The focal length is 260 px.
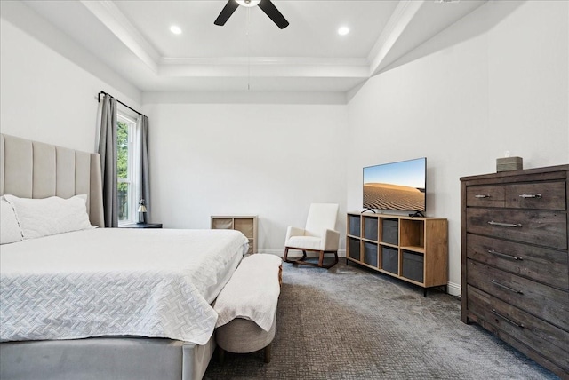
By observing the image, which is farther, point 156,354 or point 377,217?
point 377,217

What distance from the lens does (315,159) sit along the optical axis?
4.46 m

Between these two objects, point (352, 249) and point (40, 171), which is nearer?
point (40, 171)

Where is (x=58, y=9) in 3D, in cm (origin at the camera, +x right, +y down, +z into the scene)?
(-211, -168, 239)

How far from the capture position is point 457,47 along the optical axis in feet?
8.89

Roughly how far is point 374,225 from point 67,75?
12.8ft

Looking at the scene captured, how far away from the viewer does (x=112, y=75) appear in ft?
11.8

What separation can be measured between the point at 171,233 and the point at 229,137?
2398 mm

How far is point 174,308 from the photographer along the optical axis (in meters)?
1.20

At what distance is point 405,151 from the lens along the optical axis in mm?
3338

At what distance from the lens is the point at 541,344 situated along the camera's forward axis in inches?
56.8

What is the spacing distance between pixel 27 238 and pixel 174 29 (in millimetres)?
2676

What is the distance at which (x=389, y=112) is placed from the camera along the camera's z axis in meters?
3.58

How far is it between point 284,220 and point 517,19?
11.7ft

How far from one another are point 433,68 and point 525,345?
276 cm

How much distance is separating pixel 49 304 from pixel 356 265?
342cm

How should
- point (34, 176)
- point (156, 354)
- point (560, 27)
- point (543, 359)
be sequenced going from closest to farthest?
point (156, 354) < point (543, 359) < point (560, 27) < point (34, 176)

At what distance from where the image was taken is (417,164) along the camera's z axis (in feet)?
9.66

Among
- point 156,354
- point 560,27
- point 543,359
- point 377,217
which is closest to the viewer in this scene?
point 156,354

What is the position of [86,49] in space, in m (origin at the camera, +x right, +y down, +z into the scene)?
(-2.35, -1.67, 3.04)

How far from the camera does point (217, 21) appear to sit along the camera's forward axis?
99.3 inches

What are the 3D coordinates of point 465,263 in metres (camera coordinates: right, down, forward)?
(1.46, 0.59, 2.06)

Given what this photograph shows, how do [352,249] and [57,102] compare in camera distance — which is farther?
[352,249]
